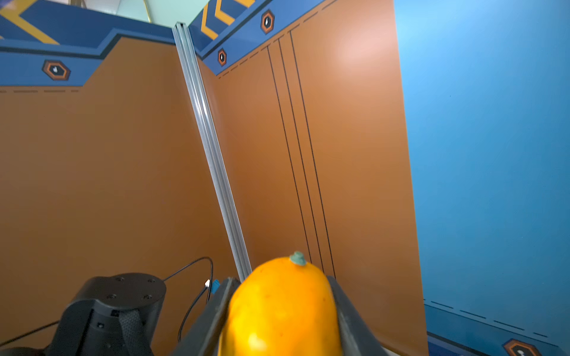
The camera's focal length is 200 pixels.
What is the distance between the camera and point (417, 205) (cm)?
39.1 cm
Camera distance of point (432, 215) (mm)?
380 mm
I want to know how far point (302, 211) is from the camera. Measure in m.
0.577 m
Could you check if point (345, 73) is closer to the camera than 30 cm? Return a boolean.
False
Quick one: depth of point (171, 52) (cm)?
66.2 cm
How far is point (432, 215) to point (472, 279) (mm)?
125 mm
